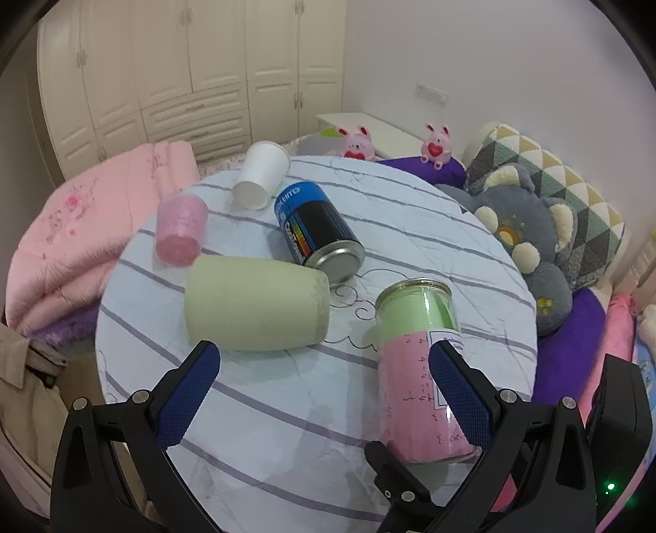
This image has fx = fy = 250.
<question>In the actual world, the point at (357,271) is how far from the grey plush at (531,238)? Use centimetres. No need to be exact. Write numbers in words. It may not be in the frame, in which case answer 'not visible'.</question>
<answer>Sixty-six centimetres.</answer>
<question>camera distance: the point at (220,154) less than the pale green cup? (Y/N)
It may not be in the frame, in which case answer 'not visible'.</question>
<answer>N.</answer>
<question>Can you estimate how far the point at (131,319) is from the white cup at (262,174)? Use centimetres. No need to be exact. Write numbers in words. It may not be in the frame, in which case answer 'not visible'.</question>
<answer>Twenty-four centimetres.</answer>
